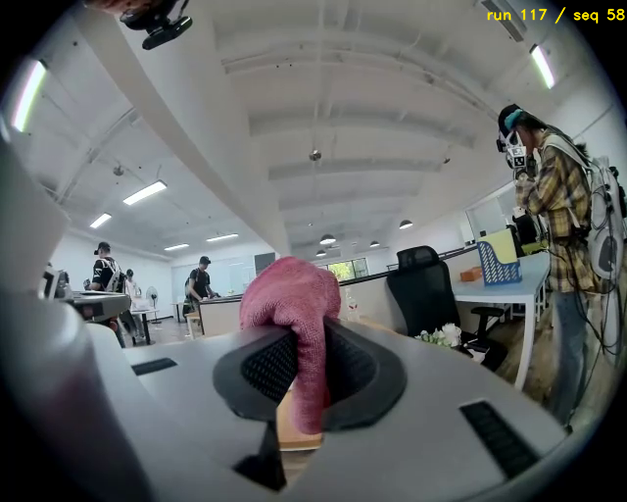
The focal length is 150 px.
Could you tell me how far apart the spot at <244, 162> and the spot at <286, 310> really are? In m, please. Roughly 2.57 metres.
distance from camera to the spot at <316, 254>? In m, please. Estimated at 7.25 metres.
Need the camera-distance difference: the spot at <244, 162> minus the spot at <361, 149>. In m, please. -1.04 metres.
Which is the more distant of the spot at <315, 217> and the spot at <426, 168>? The spot at <315, 217> is further.
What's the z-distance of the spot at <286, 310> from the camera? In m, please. 0.09 metres, roughly.
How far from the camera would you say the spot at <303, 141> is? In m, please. I'd say 2.63 metres.
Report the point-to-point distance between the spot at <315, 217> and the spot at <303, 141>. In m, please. It comes to 3.20 metres.
